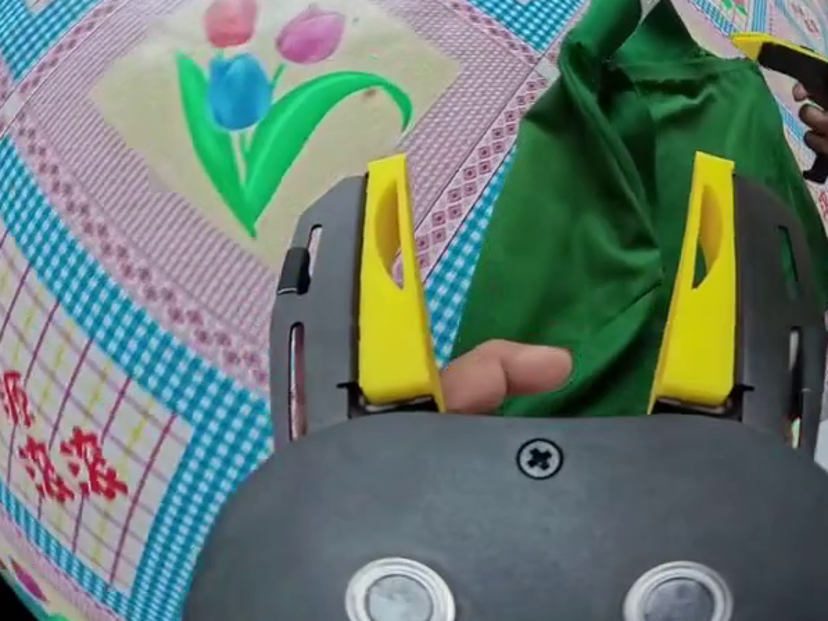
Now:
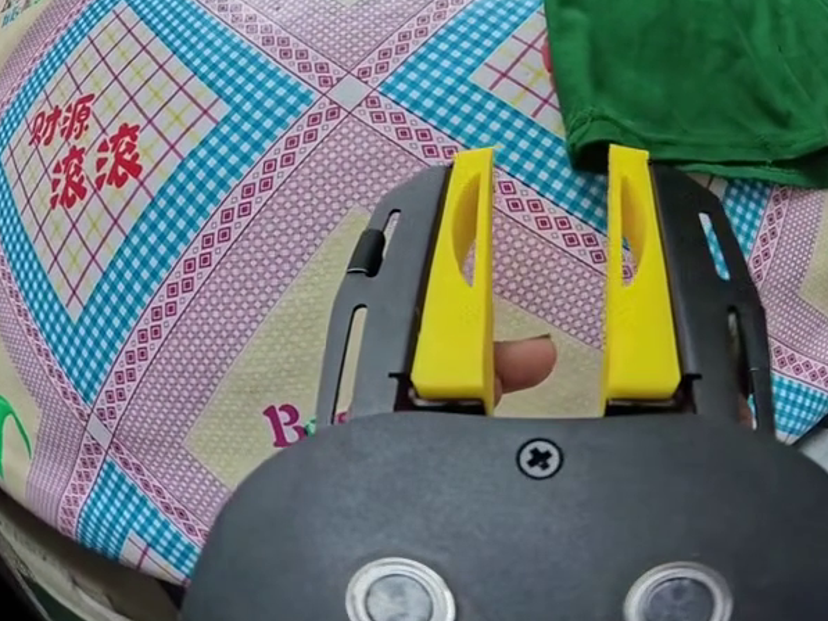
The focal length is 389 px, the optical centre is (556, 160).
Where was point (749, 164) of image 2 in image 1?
hidden
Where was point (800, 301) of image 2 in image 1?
hidden
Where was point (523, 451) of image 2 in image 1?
on the gripper
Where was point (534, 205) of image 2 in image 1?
hidden
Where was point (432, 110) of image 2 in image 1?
hidden
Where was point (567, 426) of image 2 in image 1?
on the gripper
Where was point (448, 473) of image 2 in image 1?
on the gripper
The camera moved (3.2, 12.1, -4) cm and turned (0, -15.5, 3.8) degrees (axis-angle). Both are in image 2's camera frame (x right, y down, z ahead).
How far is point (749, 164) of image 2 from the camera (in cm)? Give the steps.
Match in image 1: hidden, so can't triangulate
Depth by eye ≈ 26.0 cm
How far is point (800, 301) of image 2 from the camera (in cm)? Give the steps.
Match in image 1: hidden, so can't triangulate
Depth by eye ≈ 24.2 cm
